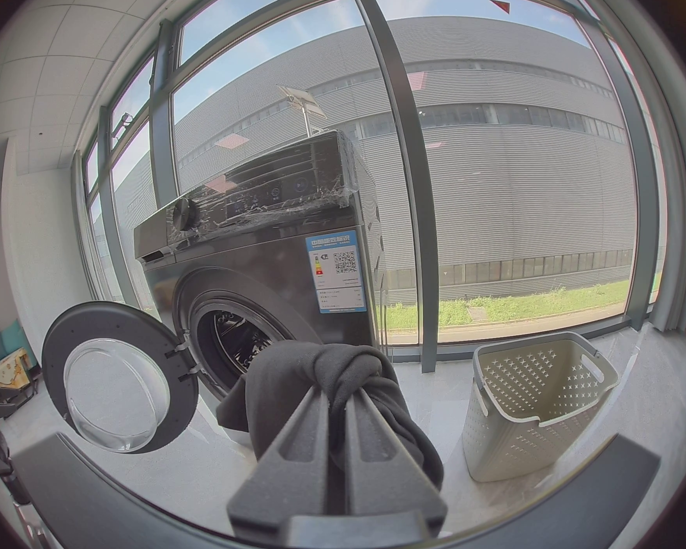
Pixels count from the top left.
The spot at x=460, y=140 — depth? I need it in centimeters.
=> 63.3
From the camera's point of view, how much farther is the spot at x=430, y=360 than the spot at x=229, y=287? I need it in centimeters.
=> 50.9
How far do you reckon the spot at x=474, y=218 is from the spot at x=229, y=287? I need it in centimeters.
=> 86.0
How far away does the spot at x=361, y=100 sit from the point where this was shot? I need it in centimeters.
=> 70.4
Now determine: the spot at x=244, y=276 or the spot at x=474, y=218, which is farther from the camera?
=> spot at x=474, y=218
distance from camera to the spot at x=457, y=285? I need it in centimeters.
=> 82.2
